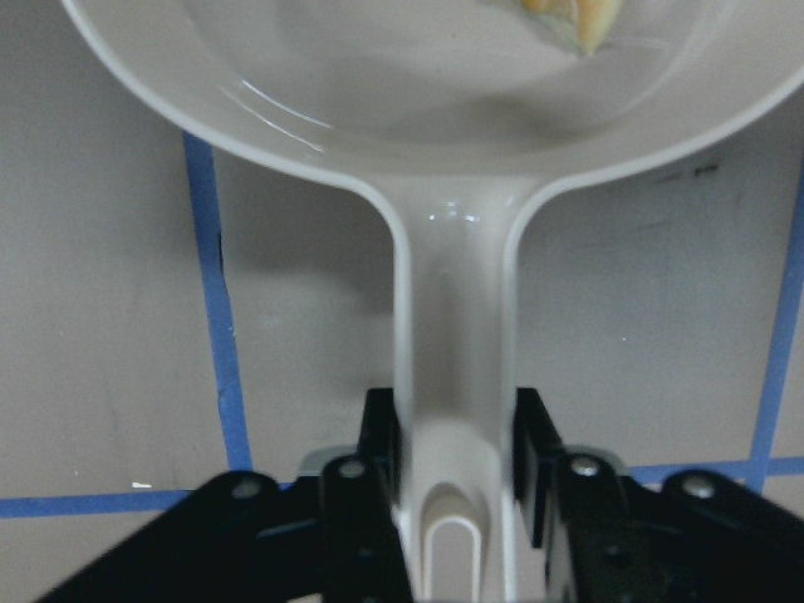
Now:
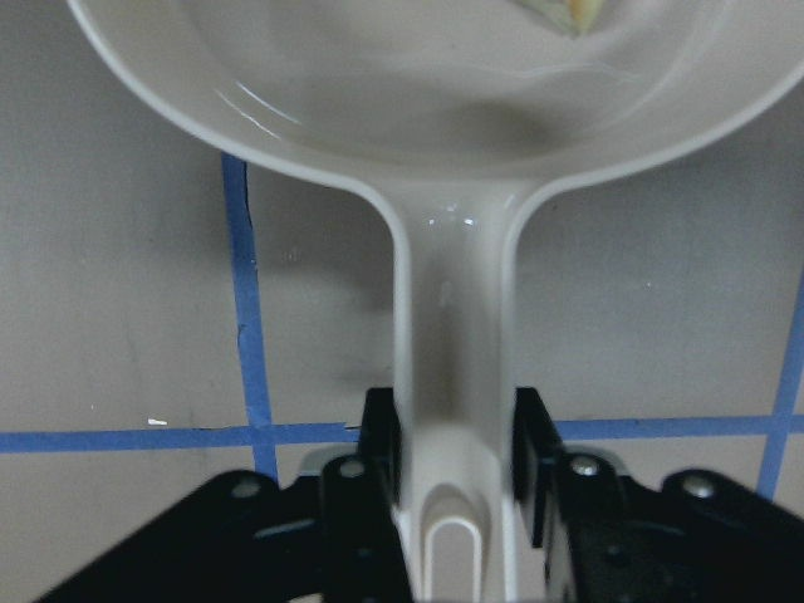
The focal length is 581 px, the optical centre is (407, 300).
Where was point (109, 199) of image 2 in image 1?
[84, 272]
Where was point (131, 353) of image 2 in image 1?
[113, 420]
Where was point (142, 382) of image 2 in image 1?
[125, 448]
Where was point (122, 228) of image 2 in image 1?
[98, 299]
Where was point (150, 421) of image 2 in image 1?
[134, 484]
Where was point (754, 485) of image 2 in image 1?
hidden
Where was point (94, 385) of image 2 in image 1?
[78, 451]
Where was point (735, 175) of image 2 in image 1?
[708, 228]
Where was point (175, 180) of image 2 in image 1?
[149, 251]
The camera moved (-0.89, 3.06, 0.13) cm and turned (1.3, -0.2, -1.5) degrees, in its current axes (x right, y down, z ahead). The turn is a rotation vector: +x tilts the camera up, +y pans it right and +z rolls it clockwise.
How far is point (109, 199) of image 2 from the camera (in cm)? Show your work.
Match in image 1: (84, 272)
Lens distortion: small
Without the rotation = (84, 272) rotated by (-1.3, 0.2, 1.5) degrees = (88, 277)
Shift in y = 277 - 199 = 78 px
Pixels from centre = 277 - 300 = -23 px
Depth = (focal length * move down - pixels from centre * move ahead) / shift = (581 * 3.06 - (-23) * 0.13) / 78 = (1777.86 - (-2.99)) / 78 = 1780.85 / 78 = 22.8 cm
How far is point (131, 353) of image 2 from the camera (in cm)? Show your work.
Match in image 1: (113, 420)
Lens distortion: small
Without the rotation = (113, 420) rotated by (-1.3, 0.2, 1.5) degrees = (111, 426)
Shift in y = 426 - 353 = 73 px
Pixels from centre = 426 - 300 = 126 px
Depth = (focal length * move down - pixels from centre * move ahead) / shift = (581 * 3.06 - 126 * 0.13) / 73 = (1777.86 - 16.38) / 73 = 1761.48 / 73 = 24.1 cm
